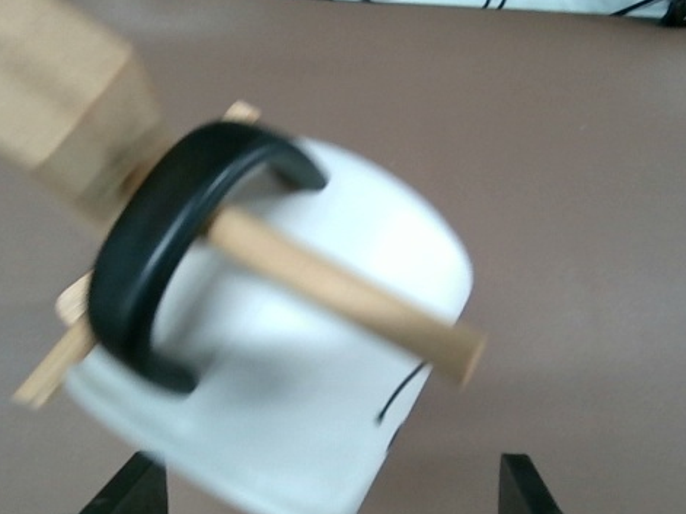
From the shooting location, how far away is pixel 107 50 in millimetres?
101

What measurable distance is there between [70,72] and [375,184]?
77 mm

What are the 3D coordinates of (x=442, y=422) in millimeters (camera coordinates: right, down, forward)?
(76, 127, 425)

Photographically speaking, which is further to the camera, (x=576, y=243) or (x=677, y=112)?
(x=677, y=112)

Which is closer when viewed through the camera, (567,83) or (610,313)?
(610,313)

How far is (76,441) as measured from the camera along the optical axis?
39.3cm

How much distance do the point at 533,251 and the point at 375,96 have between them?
0.608ft

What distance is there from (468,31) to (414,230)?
16.15 inches

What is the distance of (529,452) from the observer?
1.403ft

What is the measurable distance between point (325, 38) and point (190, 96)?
0.124 meters

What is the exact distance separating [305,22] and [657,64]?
0.329 metres

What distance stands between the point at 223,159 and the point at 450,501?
376 mm

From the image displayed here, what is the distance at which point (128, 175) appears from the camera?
0.119 metres

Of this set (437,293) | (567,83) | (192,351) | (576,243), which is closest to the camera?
(192,351)

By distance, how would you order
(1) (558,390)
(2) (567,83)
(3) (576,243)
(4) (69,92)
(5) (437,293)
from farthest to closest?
(2) (567,83) > (3) (576,243) > (1) (558,390) > (5) (437,293) > (4) (69,92)

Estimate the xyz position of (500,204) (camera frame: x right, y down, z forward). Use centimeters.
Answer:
(13.2, -4.4, 46.9)

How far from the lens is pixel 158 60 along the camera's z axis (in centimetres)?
46.1

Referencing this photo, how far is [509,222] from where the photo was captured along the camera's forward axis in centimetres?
46.7

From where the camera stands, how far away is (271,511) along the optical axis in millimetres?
136

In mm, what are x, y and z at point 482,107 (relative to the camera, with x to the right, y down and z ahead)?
(121, -130, 487)

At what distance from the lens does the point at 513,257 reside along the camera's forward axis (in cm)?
46.1

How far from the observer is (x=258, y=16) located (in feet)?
1.575

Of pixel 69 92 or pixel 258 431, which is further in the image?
pixel 258 431
